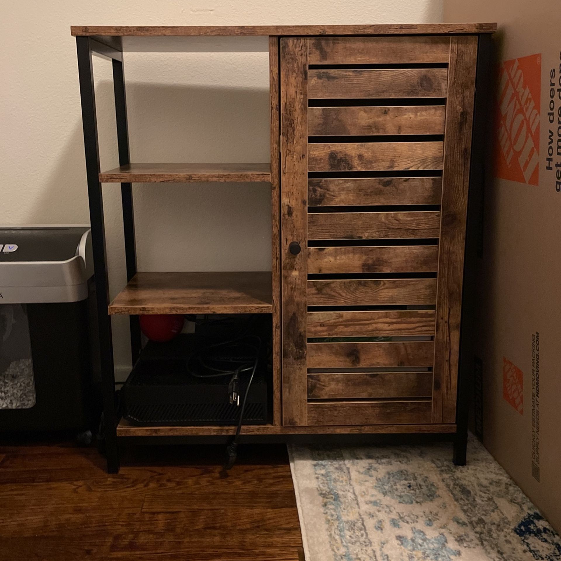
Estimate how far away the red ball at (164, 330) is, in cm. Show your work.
Opposite edges: (139, 325), (183, 325)
Physical span ≈ 13.8 cm
Span in pixels = 183 - 139 = 44 px
Focal length ≈ 640 px
Depth = focal length × physical span / span in pixels = 640 × 13.8 / 44 = 200.7 cm
